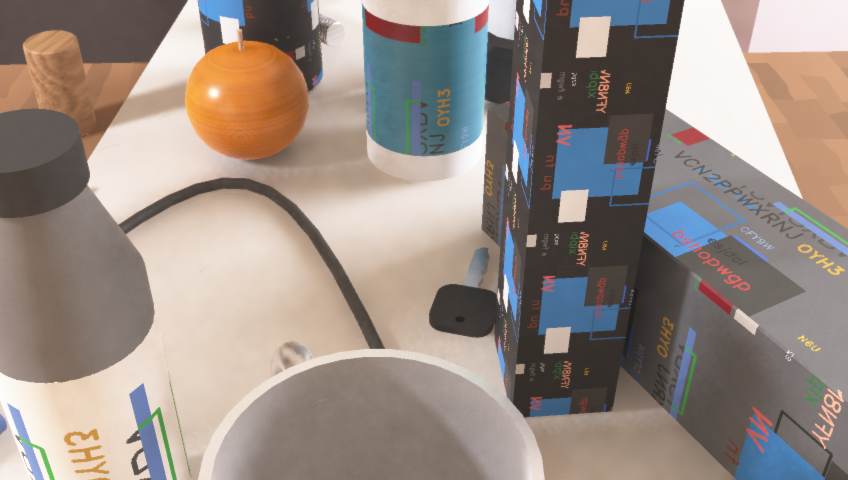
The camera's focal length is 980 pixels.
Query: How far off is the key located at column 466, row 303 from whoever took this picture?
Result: The camera is 16.3in from the key located at column 466, row 303.
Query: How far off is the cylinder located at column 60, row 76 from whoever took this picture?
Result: The camera is 19.9in from the cylinder located at column 60, row 76.
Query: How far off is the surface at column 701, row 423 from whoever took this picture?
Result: The camera is 13.9in from the surface at column 701, row 423.
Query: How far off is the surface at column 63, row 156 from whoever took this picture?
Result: The camera is 9.3in from the surface at column 63, row 156.
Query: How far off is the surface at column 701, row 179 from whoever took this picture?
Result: The camera is 14.9in from the surface at column 701, row 179.
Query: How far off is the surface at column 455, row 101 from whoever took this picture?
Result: The camera is 18.5in from the surface at column 455, row 101.
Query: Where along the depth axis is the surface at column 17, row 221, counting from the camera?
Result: Depth: 9.4in.
